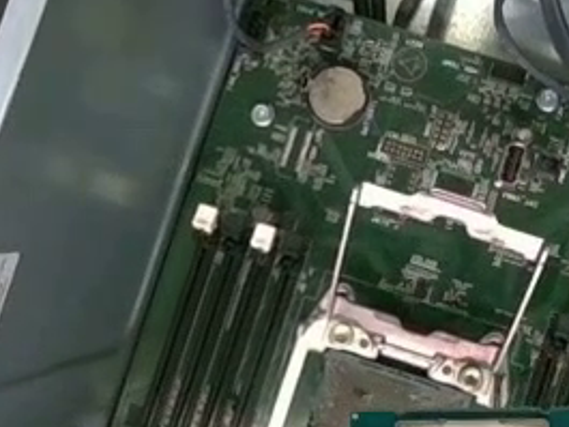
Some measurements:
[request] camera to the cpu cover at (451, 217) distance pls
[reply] 0.286 m
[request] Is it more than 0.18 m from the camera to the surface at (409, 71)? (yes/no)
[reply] yes
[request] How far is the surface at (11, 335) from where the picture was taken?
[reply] 0.221 m
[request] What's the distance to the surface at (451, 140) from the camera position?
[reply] 0.294 m
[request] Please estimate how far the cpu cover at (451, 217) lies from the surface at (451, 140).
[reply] 0.028 m
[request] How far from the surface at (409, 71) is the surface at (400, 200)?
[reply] 0.047 m
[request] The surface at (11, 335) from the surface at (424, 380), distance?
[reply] 0.135 m
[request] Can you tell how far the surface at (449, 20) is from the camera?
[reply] 0.310 m
